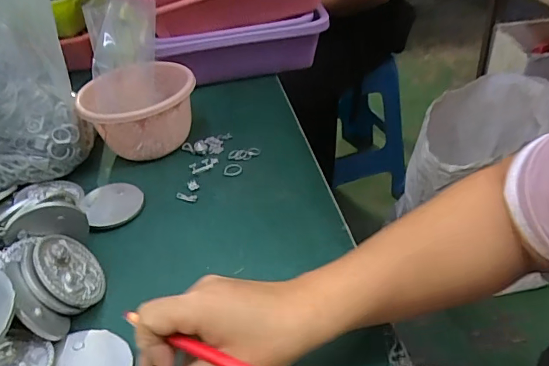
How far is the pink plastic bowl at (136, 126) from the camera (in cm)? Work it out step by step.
Endpoints: (76, 111), (191, 111)
Physical span ≈ 15.4 cm
Span in pixels = 191 − 76 = 115 px
Focal length ≈ 450 px
Distance = focal length × physical span / span in pixels = 450 × 15.4 / 115 = 60.3 cm
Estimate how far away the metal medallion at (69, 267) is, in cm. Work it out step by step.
Endpoints: (69, 237), (69, 306)
Physical span ≈ 6.3 cm
Span in pixels = 306 − 237 = 69 px
Distance = focal length × physical span / span in pixels = 450 × 6.3 / 69 = 41.1 cm
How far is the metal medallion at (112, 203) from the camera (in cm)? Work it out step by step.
Endpoints: (81, 205), (143, 205)
Physical span ≈ 7.2 cm
Span in pixels = 143 − 81 = 62 px
Distance = focal length × physical span / span in pixels = 450 × 7.2 / 62 = 52.3 cm
